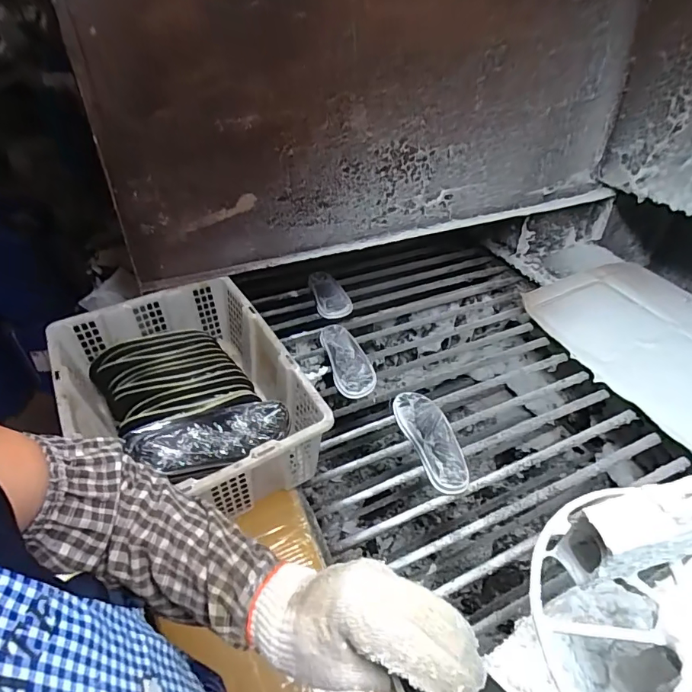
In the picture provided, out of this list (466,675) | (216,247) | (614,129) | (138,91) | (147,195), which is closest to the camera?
(466,675)

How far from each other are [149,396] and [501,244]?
1.13m

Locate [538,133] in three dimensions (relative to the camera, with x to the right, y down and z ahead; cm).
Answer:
(47.8, -52.8, 112.6)

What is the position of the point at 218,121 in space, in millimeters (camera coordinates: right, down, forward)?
(-228, -401, 809)

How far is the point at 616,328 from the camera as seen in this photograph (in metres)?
1.08

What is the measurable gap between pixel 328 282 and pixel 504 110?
1.974 ft

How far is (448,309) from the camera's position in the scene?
126.6 centimetres

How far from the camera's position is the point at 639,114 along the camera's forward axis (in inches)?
46.35

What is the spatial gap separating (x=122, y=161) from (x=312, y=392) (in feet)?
1.69

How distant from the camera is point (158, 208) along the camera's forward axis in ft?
2.81

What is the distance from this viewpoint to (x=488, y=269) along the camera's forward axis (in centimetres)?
141.3

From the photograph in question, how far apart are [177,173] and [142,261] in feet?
0.60

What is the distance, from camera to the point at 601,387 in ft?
3.38

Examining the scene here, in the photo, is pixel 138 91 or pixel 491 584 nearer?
pixel 138 91

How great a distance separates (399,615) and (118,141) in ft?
2.64

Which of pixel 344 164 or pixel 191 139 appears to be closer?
pixel 191 139

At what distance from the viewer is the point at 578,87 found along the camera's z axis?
109.4 centimetres

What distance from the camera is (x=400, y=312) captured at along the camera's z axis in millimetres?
1267

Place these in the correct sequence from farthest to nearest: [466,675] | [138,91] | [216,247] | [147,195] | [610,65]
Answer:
1. [610,65]
2. [216,247]
3. [147,195]
4. [138,91]
5. [466,675]

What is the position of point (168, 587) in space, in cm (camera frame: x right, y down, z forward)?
(-14.7, 20.1, 37.5)

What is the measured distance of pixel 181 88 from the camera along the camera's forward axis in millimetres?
756

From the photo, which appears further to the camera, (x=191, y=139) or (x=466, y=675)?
(x=191, y=139)

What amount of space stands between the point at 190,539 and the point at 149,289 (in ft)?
2.17
